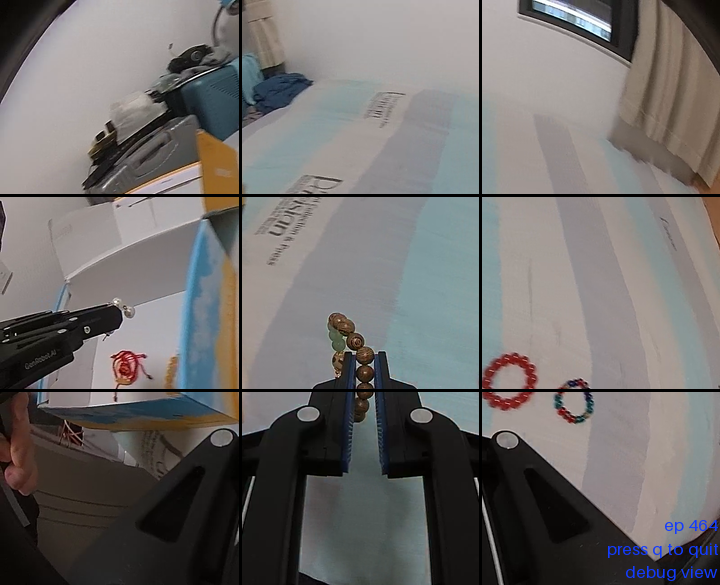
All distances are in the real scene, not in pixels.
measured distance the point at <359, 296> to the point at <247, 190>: 389 mm
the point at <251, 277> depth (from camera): 393 mm
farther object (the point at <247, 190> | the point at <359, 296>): the point at <247, 190>
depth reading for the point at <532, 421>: 255 mm
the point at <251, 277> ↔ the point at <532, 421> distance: 426 mm
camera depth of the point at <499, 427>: 257 mm
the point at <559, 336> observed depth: 314 mm
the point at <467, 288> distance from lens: 369 mm
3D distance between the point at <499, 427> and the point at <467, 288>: 192 mm
